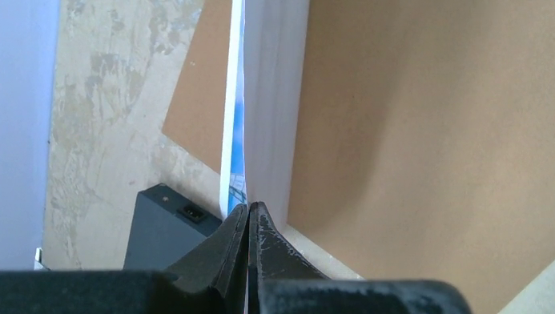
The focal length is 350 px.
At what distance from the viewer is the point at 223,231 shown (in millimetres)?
105

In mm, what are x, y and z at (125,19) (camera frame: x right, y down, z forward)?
(-193, -174, 426)

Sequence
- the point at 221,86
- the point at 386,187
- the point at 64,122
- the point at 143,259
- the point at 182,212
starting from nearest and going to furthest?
1. the point at 386,187
2. the point at 221,86
3. the point at 182,212
4. the point at 143,259
5. the point at 64,122

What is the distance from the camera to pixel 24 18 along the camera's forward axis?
0.469 metres

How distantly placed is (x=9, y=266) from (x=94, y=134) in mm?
361

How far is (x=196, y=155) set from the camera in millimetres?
426

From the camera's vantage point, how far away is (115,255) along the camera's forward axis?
0.545 metres

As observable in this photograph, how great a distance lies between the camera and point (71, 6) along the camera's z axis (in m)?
0.462

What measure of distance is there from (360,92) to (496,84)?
10.8 centimetres

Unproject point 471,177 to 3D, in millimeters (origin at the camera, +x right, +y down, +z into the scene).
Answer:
(167, 18, 299)

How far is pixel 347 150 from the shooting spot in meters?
0.340

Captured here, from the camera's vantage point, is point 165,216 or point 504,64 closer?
point 504,64

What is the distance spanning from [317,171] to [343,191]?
1.32 inches

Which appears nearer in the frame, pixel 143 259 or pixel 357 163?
pixel 357 163

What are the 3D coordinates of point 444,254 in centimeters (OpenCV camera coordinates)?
(15.6, 9.1, 32.4)

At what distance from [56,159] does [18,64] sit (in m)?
0.155

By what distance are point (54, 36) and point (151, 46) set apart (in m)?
0.193

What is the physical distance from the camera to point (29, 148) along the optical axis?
1.846ft

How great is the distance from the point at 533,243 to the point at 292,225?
0.720 feet

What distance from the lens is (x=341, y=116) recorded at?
33.5 centimetres

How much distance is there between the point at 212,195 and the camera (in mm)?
429

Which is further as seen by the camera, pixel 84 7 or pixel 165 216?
pixel 84 7

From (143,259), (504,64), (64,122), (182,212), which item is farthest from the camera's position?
(64,122)
